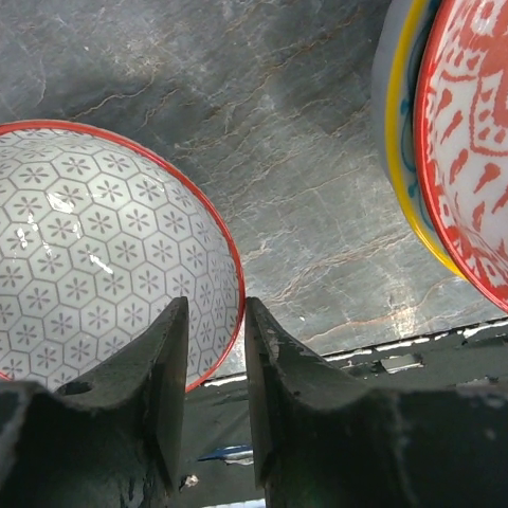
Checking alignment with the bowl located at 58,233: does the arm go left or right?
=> left
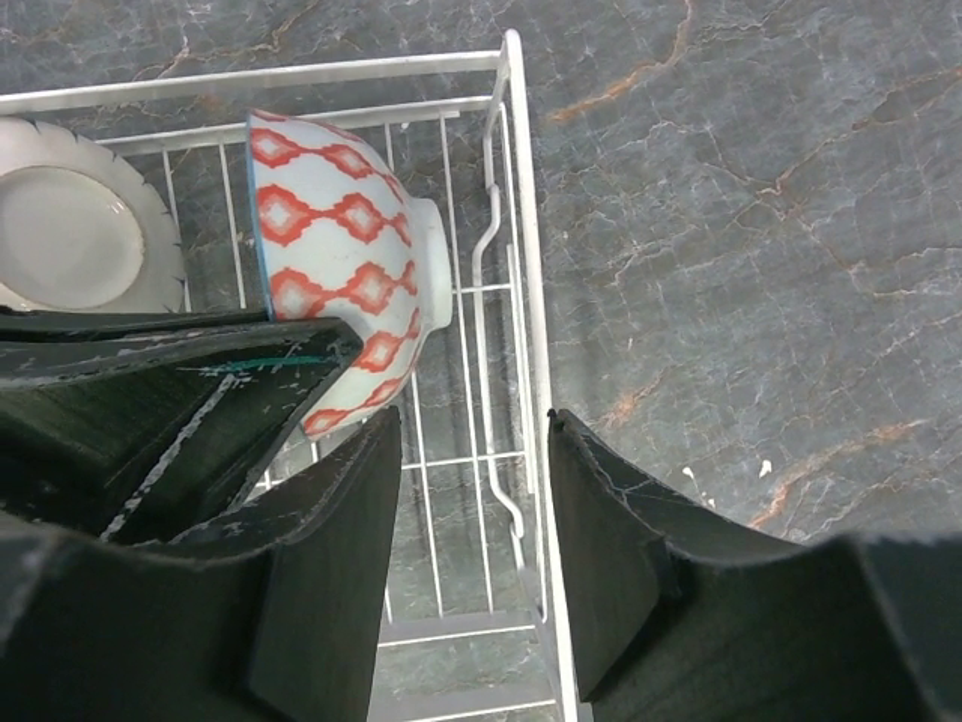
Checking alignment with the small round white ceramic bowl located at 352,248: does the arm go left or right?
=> left
